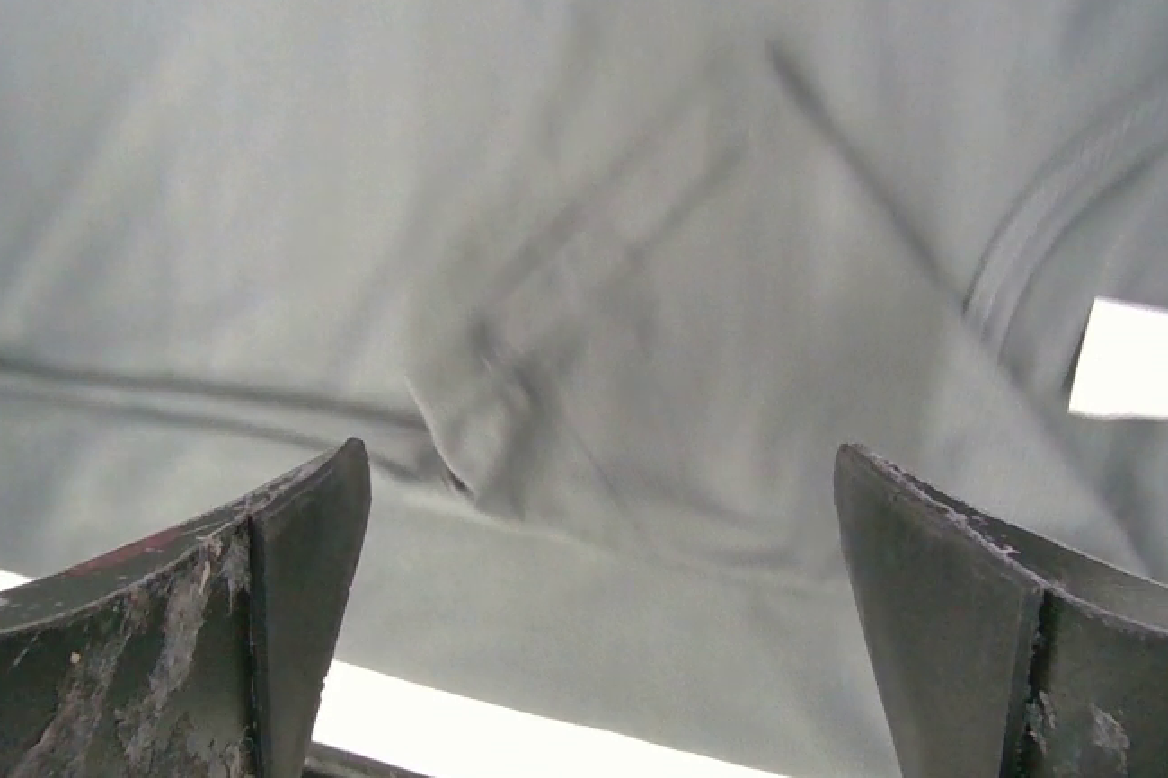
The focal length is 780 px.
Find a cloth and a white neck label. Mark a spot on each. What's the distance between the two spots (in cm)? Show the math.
Cloth: at (308, 148), depth: about 26.3 cm
White neck label: at (1152, 362), depth: about 19.1 cm
Difference in the image plane: about 24.9 cm
Depth difference = 26.3 - 19.1 = 7.2 cm
Straight-line distance = sqrt(difference in the image plane^2 + depth difference^2) = sqrt(24.9^2 + 7.2^2) = 25.9 cm
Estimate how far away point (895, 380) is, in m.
0.211
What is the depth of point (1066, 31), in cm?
19.0
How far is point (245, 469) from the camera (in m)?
0.286
